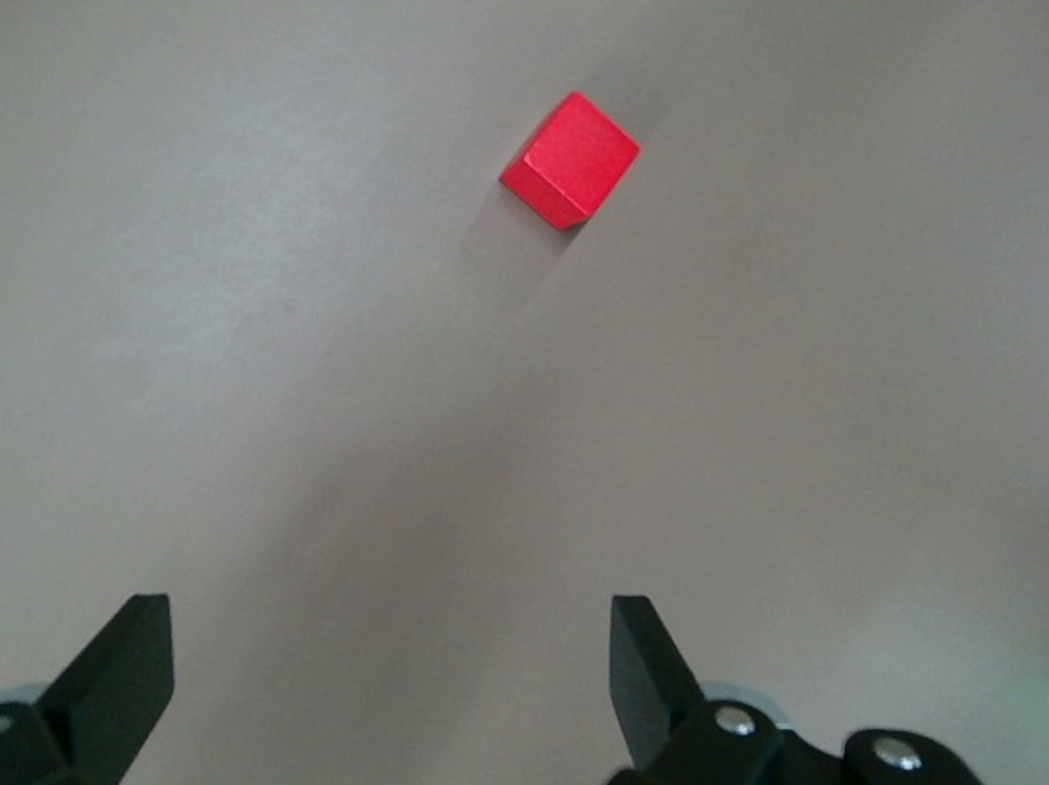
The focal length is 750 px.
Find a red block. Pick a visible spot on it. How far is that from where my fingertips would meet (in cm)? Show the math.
Where the fingertips would meet: pixel (392, 613), depth ≈ 16.4 cm
Red block: pixel (576, 154), depth ≈ 38.7 cm
Ahead = object depth − fingertip depth = 38.7 − 16.4 = 22.3 cm
Right of the fingertips ≈ 8.1 cm
Down from the fingertips ≈ -15.4 cm
Total distance = √(ahead² + right² + down²) = √(22.3² + 8.1² + (-15.4)²) = 28.3 cm
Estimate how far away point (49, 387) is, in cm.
37.8
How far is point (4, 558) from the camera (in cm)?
37.2
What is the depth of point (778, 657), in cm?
45.2
